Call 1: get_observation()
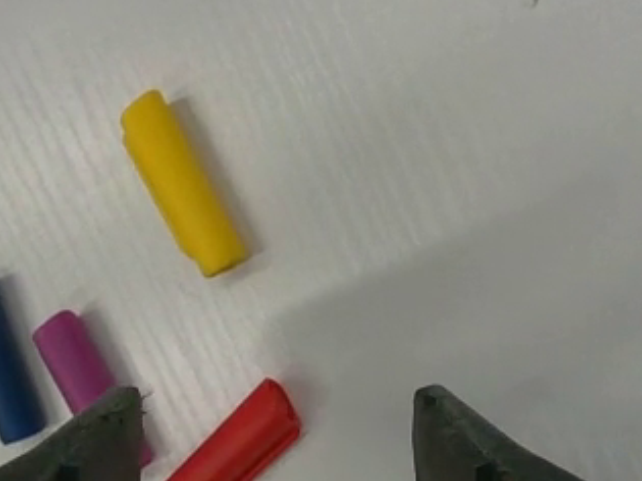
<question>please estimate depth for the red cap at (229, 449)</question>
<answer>approximately 180 mm</answer>
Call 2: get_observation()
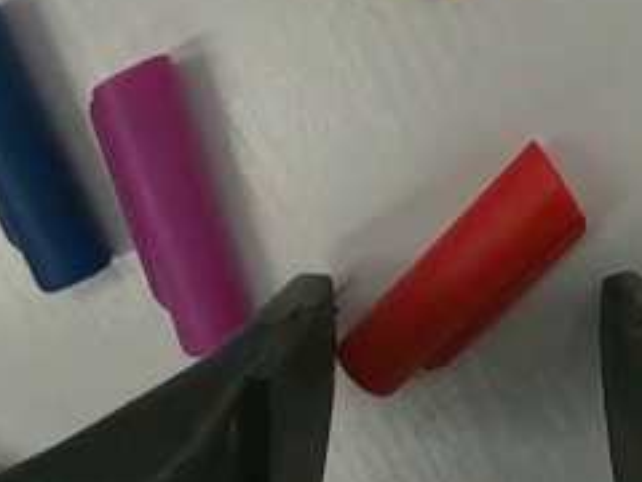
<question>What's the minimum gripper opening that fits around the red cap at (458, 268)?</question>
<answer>approximately 14 mm</answer>
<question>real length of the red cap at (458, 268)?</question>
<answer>approximately 41 mm</answer>
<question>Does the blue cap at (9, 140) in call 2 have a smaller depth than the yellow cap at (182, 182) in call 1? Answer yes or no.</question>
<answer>yes</answer>
